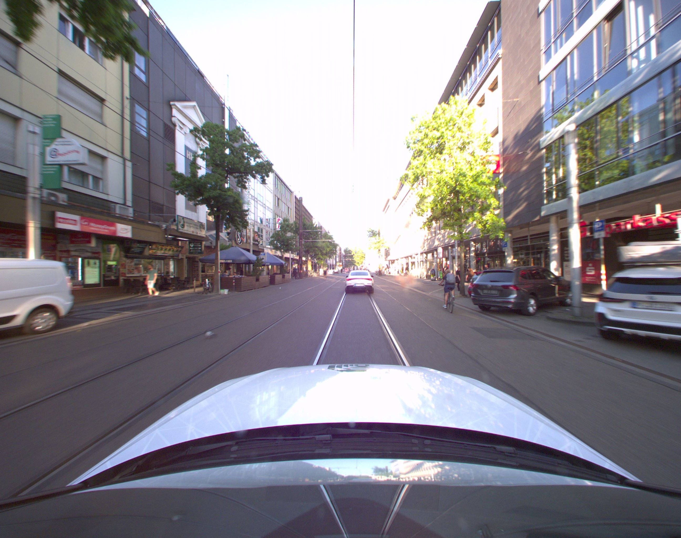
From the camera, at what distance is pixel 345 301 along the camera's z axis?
39.7 feet

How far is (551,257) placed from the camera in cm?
1299

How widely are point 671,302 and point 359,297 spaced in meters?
10.3

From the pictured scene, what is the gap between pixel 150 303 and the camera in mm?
11601

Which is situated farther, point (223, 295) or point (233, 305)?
point (223, 295)

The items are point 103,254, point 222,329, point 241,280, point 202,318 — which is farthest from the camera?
point 241,280

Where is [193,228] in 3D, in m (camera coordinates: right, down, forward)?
(-10.04, -2.55, 16.90)

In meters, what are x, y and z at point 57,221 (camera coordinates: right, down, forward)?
(-10.20, -1.63, 9.03)

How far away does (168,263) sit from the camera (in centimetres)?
1811

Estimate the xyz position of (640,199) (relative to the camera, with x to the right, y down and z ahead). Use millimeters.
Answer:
(11019, -2492, 9493)

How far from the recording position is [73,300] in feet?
23.2

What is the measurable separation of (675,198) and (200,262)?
25.4 m

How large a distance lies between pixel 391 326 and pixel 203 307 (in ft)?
26.3

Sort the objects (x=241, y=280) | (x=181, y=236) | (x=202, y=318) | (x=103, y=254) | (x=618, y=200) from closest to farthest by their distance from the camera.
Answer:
(x=202, y=318), (x=618, y=200), (x=103, y=254), (x=181, y=236), (x=241, y=280)

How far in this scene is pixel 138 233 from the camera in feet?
41.1

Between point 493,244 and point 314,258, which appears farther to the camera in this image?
point 314,258

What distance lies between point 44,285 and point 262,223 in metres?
31.1

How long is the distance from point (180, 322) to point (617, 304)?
10.7m

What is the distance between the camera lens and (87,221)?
10.1 meters

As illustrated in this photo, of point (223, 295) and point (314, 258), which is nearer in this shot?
point (223, 295)

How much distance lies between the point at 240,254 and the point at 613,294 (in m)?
20.3

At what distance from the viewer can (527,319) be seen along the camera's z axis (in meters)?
8.01

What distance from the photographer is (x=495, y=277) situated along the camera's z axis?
9.01 meters
